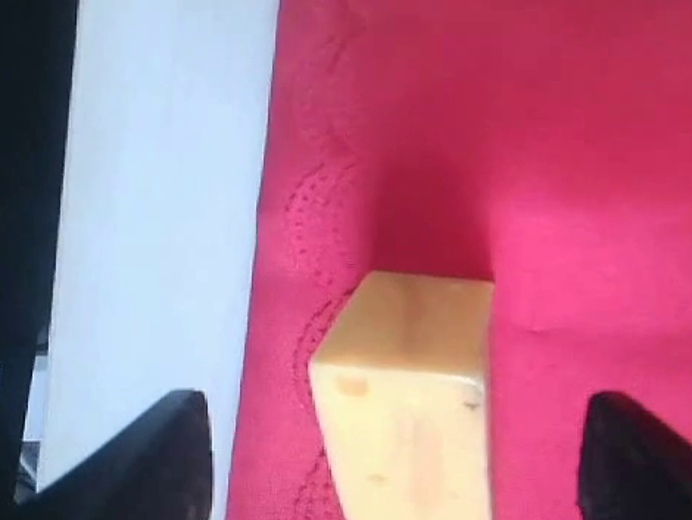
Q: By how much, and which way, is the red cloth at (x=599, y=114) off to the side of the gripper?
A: right 50 mm
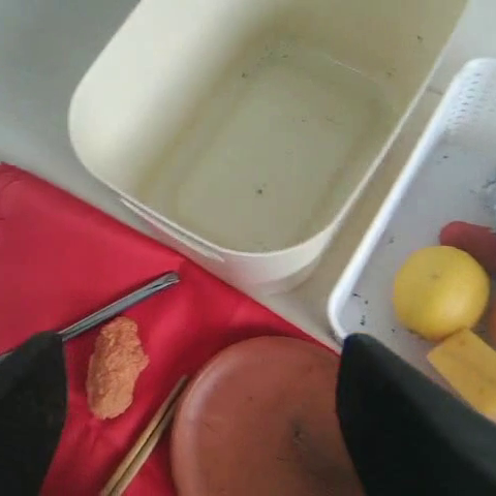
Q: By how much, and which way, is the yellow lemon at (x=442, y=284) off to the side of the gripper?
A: right 152 mm
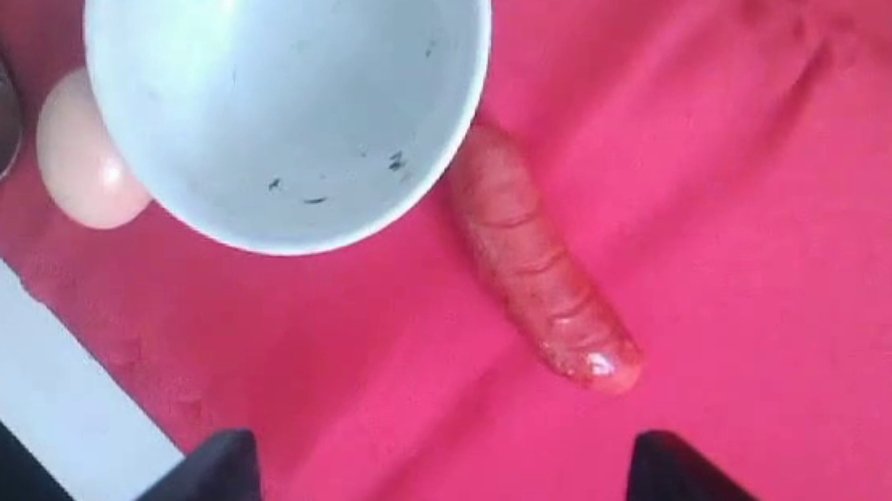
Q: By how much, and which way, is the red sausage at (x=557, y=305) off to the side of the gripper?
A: right 35 mm
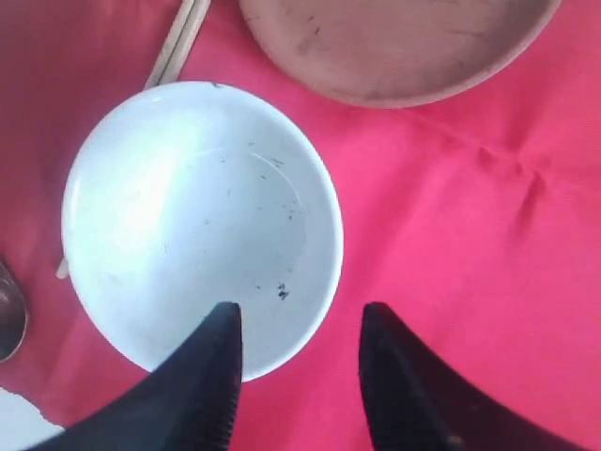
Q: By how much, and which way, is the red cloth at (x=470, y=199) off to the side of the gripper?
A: right 80 mm
